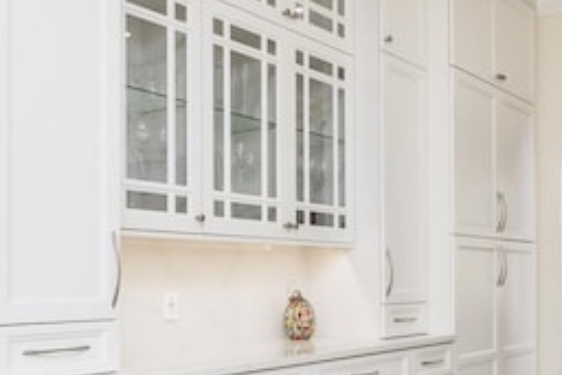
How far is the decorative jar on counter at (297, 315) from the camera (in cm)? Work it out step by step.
Opposite edges: (298, 289), (297, 342)
Real size: about 23.9 cm
Size in the image = sqrt((298 - 297)^2 + (342 - 289)^2) = 53 px
Focal length: about 820 px
Depth = focal length * real size / size in the image = 820 * 23.9 / 53 = 369.8 cm
